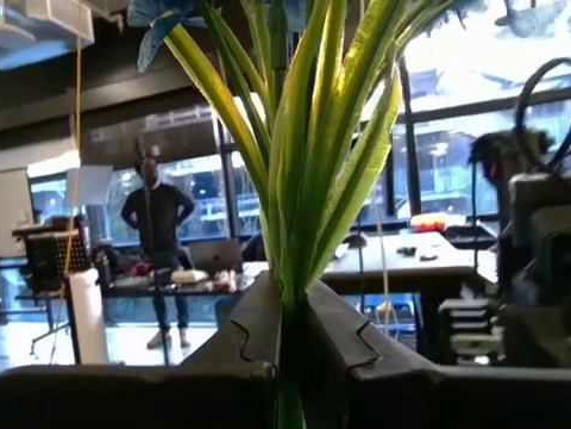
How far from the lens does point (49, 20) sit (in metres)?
2.532

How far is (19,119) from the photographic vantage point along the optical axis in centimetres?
344.9

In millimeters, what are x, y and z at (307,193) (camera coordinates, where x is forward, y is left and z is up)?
(93, -5, 5)

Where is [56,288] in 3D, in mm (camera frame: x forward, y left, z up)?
(2070, 1300, -423)

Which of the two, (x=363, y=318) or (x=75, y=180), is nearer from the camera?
(x=363, y=318)

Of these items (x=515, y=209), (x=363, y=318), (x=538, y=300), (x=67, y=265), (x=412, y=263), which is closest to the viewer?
(x=363, y=318)

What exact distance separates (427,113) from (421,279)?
2.492 meters

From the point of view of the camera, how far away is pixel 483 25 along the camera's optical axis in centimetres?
290.2

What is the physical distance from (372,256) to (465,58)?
8.295 feet

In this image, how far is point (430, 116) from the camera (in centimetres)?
307.1

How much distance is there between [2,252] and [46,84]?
1.581 meters

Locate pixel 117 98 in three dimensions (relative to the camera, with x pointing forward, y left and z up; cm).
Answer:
(329.1, 149.0, 102.6)

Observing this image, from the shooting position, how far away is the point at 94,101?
131.33 inches

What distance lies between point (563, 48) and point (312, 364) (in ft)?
11.615

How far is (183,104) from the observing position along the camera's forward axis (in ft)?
10.626

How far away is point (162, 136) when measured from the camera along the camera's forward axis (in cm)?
329.6

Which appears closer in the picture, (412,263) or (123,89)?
(412,263)

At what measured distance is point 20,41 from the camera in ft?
8.914

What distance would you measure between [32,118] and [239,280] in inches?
111.83

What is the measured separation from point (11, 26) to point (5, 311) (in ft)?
8.186

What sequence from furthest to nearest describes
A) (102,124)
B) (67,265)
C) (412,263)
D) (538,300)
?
(102,124)
(67,265)
(412,263)
(538,300)

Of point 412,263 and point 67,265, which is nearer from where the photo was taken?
point 412,263

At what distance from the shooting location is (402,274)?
905 mm
